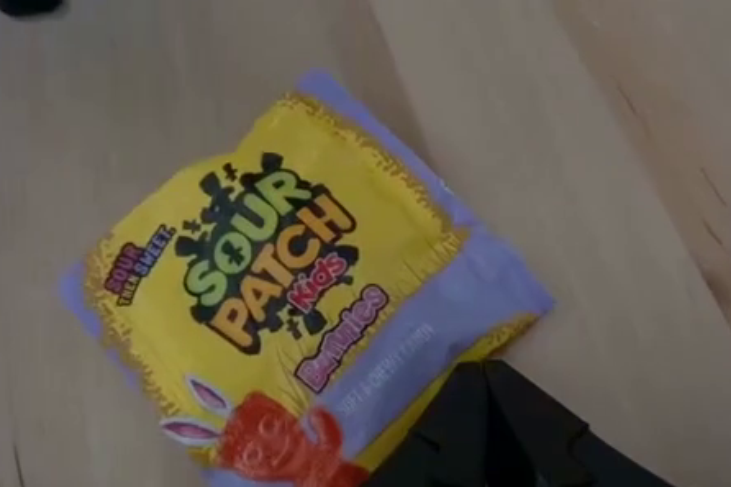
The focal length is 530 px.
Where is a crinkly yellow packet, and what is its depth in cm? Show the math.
Position in the image: (287, 292)
Edges: (161, 425), (431, 174)
Apparent size = sqrt((431 - 161)**2 + (425 - 174)**2) = 369 px
True size ~ 7.7 cm
Distance from the camera = focal length * true size / apparent size = 530 * 7.7 / 369 = 11.1 cm
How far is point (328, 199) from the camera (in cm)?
11.4
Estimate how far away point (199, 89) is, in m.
0.138
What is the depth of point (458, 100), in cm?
13.1
